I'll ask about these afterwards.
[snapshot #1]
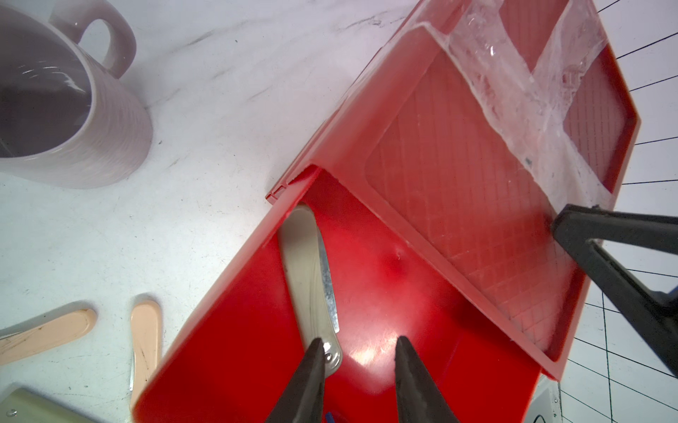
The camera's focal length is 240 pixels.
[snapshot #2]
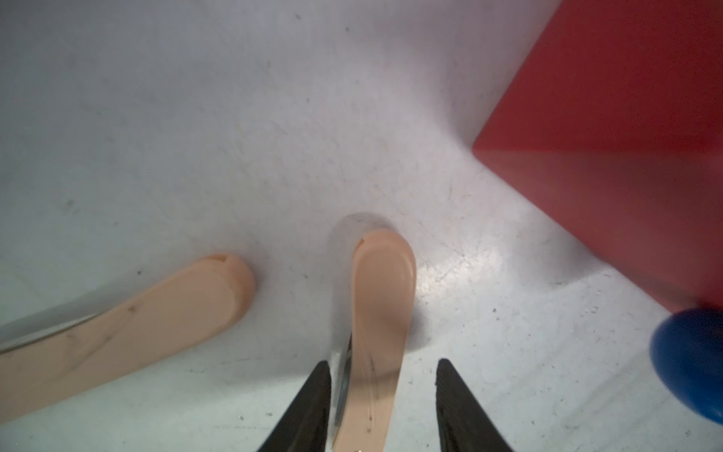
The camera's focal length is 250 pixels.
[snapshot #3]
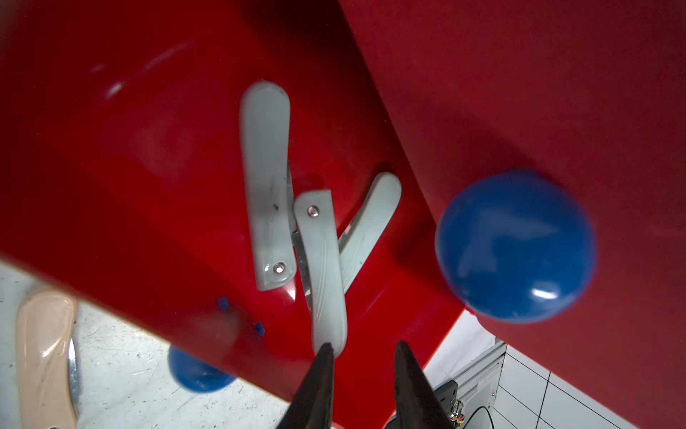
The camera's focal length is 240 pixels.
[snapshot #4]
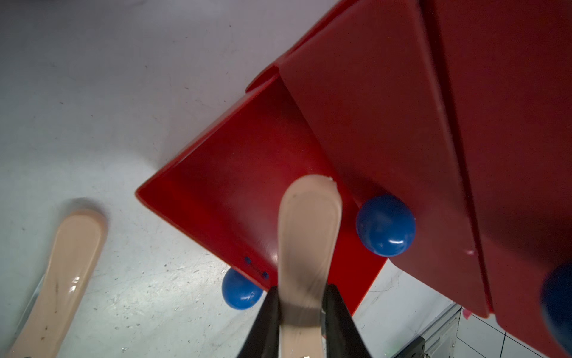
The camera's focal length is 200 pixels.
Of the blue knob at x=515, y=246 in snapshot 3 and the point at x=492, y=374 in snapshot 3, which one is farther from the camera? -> Farther: the point at x=492, y=374 in snapshot 3
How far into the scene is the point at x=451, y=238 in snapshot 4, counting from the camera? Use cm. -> Estimated at 9.8 cm.
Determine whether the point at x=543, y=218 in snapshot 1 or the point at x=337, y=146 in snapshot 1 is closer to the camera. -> The point at x=337, y=146 in snapshot 1, I think.
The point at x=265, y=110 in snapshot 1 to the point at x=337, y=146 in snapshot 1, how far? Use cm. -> Roughly 23.5 cm in a straight line.
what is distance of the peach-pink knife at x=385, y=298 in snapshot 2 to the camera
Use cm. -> It's roughly 8.4 cm from the lens.
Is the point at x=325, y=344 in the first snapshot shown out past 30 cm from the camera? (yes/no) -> No.
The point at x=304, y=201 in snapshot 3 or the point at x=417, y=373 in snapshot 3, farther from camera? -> I think the point at x=304, y=201 in snapshot 3.
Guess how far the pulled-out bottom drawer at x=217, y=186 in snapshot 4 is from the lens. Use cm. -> It's about 16.5 cm away.
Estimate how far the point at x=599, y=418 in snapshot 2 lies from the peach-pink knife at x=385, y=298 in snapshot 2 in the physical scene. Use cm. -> The distance is about 15.4 cm.
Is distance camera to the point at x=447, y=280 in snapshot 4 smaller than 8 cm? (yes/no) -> No.
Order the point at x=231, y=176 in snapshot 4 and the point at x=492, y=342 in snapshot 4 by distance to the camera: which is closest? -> That would be the point at x=231, y=176 in snapshot 4.
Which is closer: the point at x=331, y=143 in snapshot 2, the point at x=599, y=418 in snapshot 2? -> Closer: the point at x=331, y=143 in snapshot 2
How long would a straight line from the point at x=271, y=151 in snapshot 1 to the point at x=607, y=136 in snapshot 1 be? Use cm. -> I'd say 29.8 cm.
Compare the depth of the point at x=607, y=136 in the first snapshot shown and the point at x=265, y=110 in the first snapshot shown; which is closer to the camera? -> Should be the point at x=607, y=136 in the first snapshot shown.
